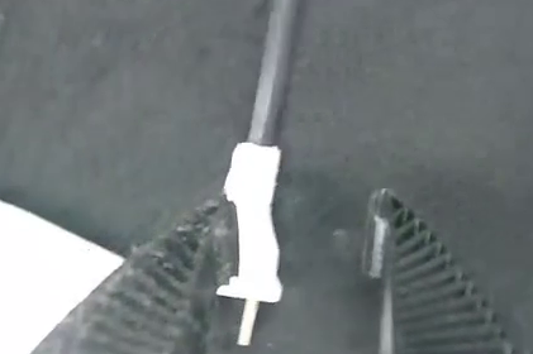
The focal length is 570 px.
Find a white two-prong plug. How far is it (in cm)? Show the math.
Position in the image: (255, 163)
Opposite edges: (250, 143), (250, 343)
Size in pixels = 343 - 143 = 200 px
Actual size ≈ 5.6 cm
Distance = focal length × actual size / size in pixels = 570 × 5.6 / 200 = 16.0 cm
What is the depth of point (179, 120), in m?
0.15
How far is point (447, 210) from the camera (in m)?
0.16
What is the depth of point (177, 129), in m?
0.15
